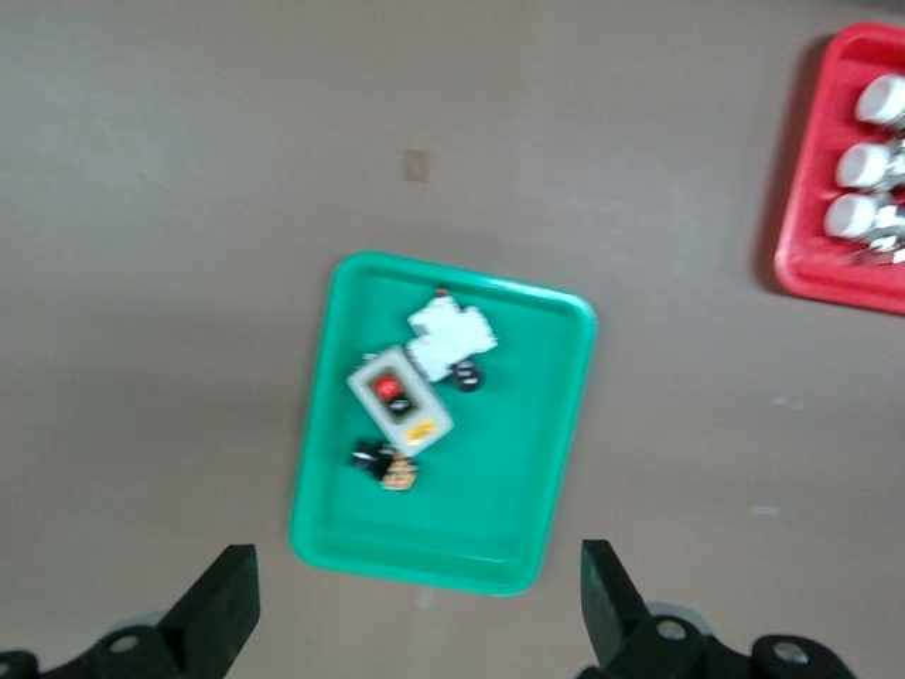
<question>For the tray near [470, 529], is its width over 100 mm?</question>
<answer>Yep</answer>
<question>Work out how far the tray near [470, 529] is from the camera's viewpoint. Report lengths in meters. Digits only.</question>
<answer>0.599</answer>
